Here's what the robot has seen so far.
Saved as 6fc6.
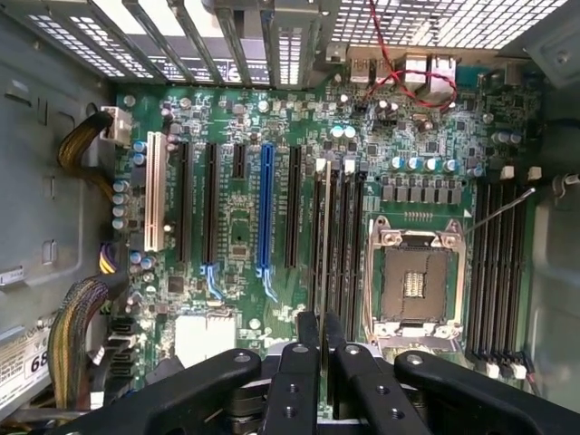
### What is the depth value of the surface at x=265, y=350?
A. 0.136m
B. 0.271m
B

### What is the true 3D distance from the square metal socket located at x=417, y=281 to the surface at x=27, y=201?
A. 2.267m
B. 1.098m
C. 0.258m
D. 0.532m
C

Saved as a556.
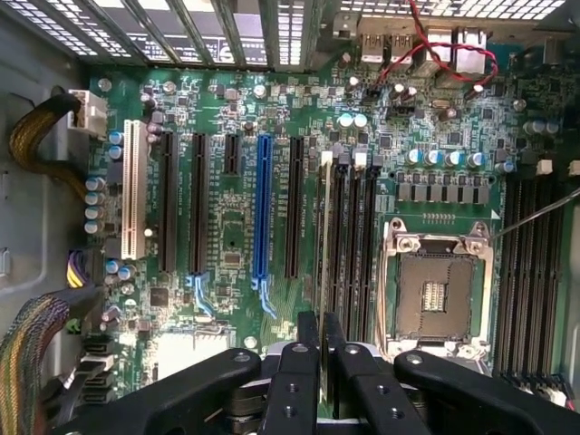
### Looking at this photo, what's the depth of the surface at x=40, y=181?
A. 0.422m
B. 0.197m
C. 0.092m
B

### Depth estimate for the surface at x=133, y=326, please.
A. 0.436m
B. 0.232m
B

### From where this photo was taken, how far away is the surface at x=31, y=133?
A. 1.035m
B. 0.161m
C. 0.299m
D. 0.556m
B

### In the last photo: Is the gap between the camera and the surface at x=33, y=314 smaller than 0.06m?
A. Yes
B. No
B

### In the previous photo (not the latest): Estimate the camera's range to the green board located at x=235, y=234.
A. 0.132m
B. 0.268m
B

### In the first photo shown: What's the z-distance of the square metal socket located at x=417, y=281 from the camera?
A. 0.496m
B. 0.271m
B

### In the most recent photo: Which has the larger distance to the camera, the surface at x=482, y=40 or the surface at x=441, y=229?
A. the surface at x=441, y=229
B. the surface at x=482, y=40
A

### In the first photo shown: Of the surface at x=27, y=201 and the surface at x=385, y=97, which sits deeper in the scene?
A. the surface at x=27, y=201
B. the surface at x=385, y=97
B

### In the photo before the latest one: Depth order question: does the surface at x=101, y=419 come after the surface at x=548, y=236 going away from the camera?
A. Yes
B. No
B

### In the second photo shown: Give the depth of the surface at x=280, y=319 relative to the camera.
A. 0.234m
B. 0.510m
A

